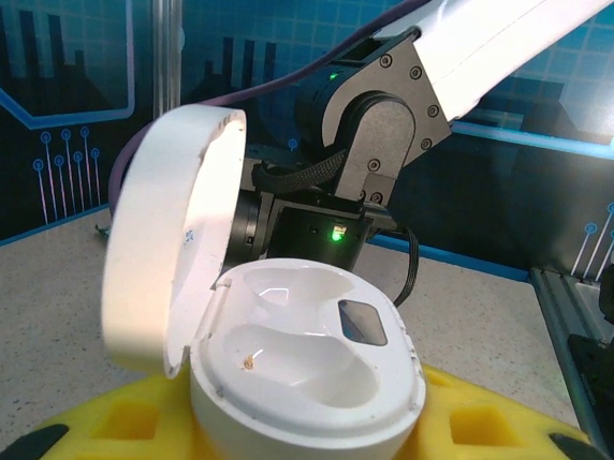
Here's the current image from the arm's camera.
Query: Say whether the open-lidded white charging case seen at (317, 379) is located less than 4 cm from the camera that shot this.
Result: no
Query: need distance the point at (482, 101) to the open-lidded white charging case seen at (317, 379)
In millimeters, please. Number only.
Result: 695
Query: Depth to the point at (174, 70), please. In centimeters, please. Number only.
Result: 80.7
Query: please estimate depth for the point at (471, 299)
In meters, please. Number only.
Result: 0.583
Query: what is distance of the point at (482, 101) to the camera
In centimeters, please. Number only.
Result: 65.9
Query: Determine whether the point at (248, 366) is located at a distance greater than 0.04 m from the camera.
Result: yes
